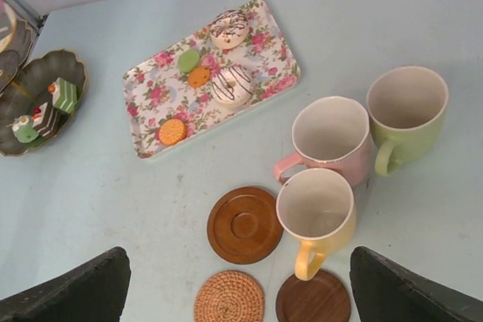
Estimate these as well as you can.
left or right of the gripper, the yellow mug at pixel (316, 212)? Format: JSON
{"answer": "right"}
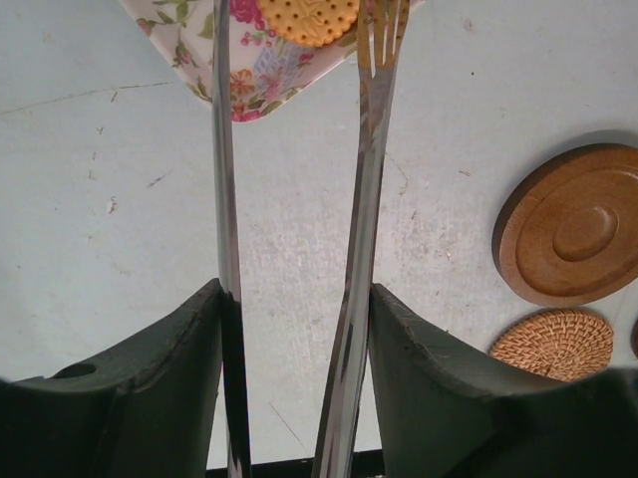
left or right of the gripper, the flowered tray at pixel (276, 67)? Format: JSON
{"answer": "left"}
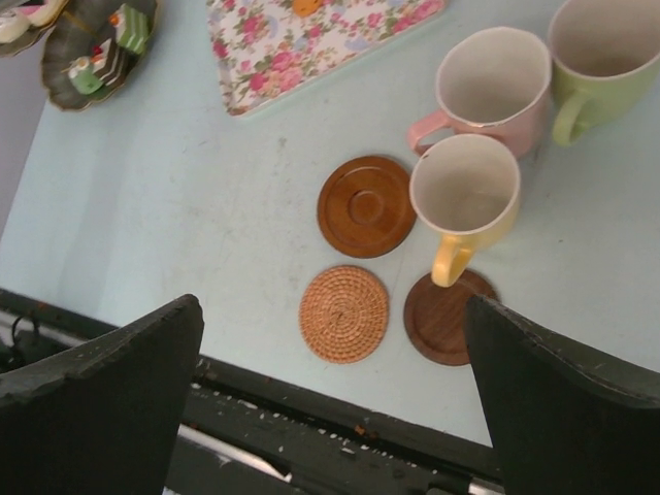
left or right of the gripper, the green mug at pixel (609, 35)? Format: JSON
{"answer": "right"}
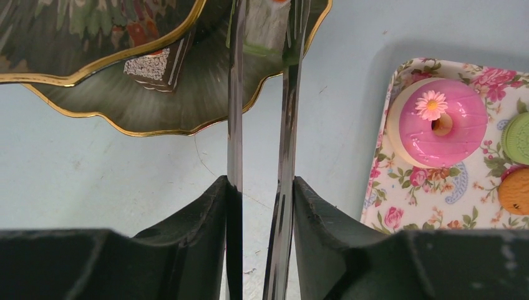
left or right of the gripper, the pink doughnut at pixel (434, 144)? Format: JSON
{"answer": "right"}
